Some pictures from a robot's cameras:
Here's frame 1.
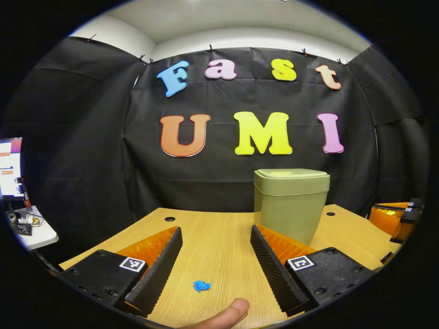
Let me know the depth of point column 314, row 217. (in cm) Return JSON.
{"result_cm": 27.6}

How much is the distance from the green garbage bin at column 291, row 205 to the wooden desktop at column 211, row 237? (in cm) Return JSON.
{"result_cm": 31.8}

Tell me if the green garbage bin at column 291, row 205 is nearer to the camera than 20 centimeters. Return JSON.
{"result": false}

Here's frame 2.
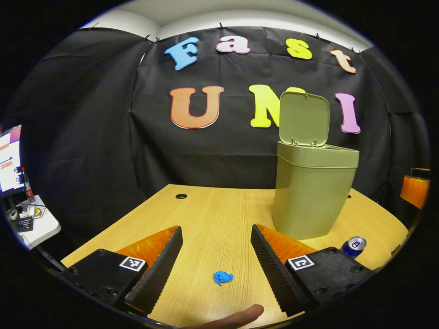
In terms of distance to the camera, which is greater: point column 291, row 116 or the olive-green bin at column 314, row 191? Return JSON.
{"result": "point column 291, row 116"}

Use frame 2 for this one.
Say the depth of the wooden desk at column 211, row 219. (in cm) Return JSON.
{"result_cm": 42.2}

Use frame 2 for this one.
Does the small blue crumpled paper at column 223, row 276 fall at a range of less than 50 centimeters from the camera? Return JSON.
{"result": true}

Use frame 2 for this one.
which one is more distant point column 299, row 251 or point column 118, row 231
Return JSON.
{"result": "point column 118, row 231"}

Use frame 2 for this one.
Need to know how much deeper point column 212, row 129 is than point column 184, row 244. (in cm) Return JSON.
{"result_cm": 42.5}

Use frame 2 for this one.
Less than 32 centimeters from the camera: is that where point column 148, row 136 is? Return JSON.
{"result": false}

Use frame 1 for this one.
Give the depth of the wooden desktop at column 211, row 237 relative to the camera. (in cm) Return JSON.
{"result_cm": 45.4}

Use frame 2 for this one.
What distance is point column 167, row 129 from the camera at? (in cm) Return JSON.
{"result_cm": 73.0}

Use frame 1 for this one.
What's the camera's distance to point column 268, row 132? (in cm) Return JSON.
{"result_cm": 79.4}

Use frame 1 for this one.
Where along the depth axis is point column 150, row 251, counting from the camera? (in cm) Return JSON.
{"result_cm": 8.5}

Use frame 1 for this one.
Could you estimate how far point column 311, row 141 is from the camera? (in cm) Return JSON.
{"result_cm": 74.7}

